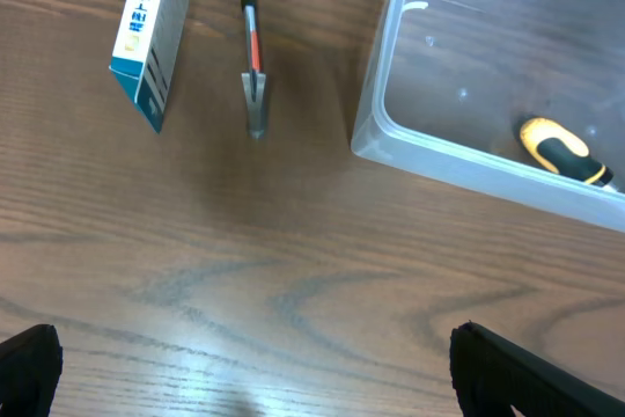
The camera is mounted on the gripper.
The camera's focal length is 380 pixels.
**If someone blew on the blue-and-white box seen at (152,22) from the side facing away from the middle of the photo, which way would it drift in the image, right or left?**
right

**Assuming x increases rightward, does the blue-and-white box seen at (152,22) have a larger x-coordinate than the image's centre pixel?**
no

